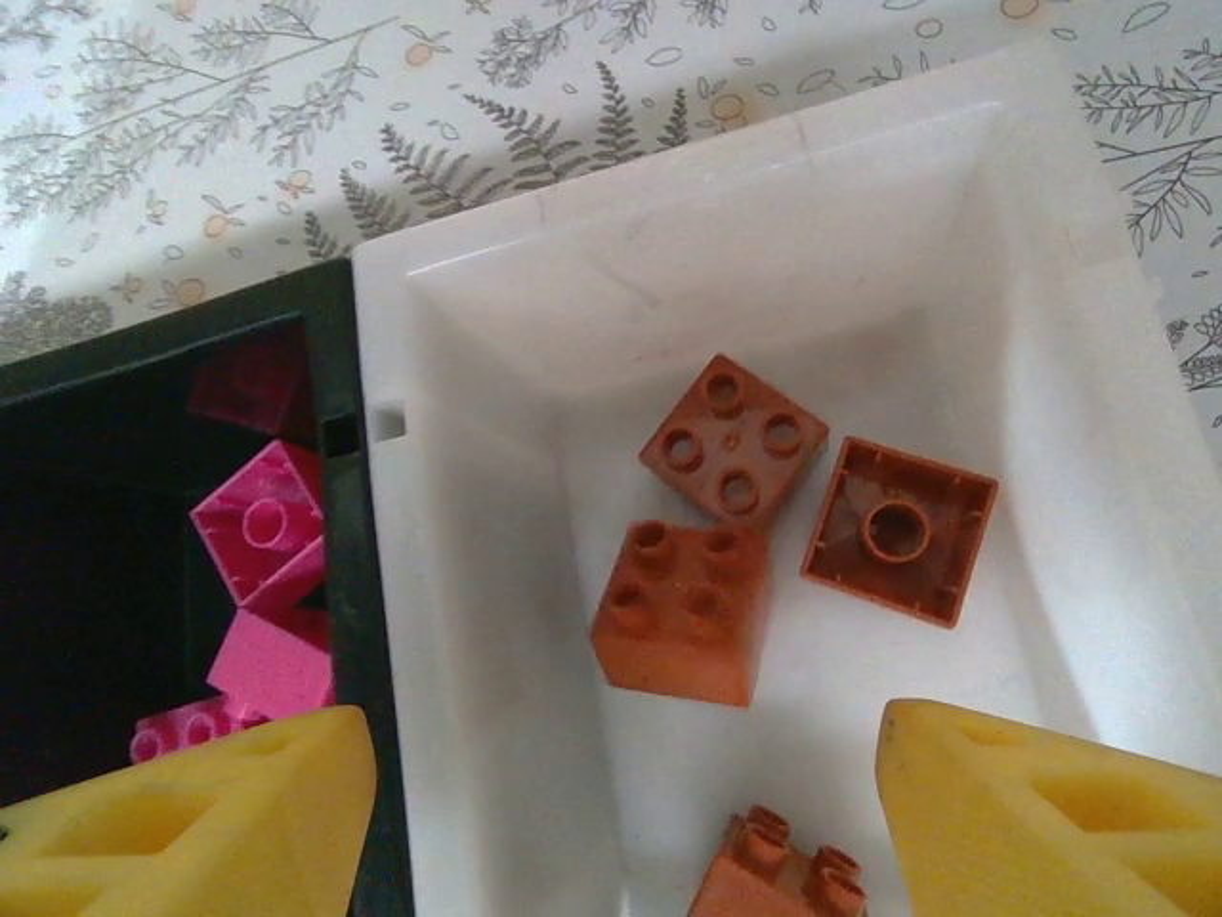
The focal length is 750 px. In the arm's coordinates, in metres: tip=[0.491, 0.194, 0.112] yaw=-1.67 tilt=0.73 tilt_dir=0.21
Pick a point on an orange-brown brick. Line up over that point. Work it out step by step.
Orange-brown brick: at (680, 621)
Where the gripper would land: (710, 702)
Offset right in the picture ≈ -0.004 m
Offset up in the picture ≈ 0.018 m
Picture right, in the arm's axes = (cos(yaw), sin(yaw)) = (cos(-1.67), sin(-1.67)) = (-0.099, -0.995)
Picture up, in the arm's axes = (-sin(yaw), cos(yaw)) = (0.995, -0.099)
Move = offset right * picture right + offset up * picture up = -0.004 * (-0.099, -0.995) + 0.018 * (0.995, -0.099) = (0.018, 0.002) m
New position = tip + move = (0.491, 0.194) + (0.018, 0.002) = (0.509, 0.196) m
Length of the move = sqrt(0.018^2 + 0.002^2) = 0.018 m
Lined up already (within 0.02 m)? 0.018 < 0.02, so yes
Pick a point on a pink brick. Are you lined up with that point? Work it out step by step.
Pink brick: at (273, 663)
Where the gripper would land: (710, 702)
Offset right in the picture ≈ -0.099 m
Offset up in the picture ≈ 0.009 m
Picture right, in the arm's axes = (cos(yaw), sin(yaw)) = (cos(-1.67), sin(-1.67)) = (-0.099, -0.995)
Picture up, in the arm's axes = (-sin(yaw), cos(yaw)) = (0.995, -0.099)
Move = offset right * picture right + offset up * picture up = -0.099 * (-0.099, -0.995) + 0.009 * (0.995, -0.099) = (0.019, 0.098) m
New position = tip + move = (0.491, 0.194) + (0.019, 0.098) = (0.510, 0.292) m
Length of the move = sqrt(0.019^2 + 0.098^2) = 0.100 m
Lined up (within 0.02 m)? 0.100 >= 0.02, so no
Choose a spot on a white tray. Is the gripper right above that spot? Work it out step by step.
White tray: at (905, 249)
Where the gripper would land: (710, 702)
Offset right in the picture ≈ 0.047 m
Offset up in the picture ≈ 0.087 m
Picture right, in the arm's axes = (cos(yaw), sin(yaw)) = (cos(-1.67), sin(-1.67)) = (-0.099, -0.995)
Picture up, in the arm's axes = (-sin(yaw), cos(yaw)) = (0.995, -0.099)
Move = offset right * picture right + offset up * picture up = 0.047 * (-0.099, -0.995) + 0.087 * (0.995, -0.099) = (0.082, -0.055) m
New position = tip + move = (0.491, 0.194) + (0.082, -0.055) = (0.573, 0.139) m
Length of the move = sqrt(0.082^2 + (-0.055)^2) = 0.099 m
Lined up (within 0.02 m)? 0.099 >= 0.02, so no
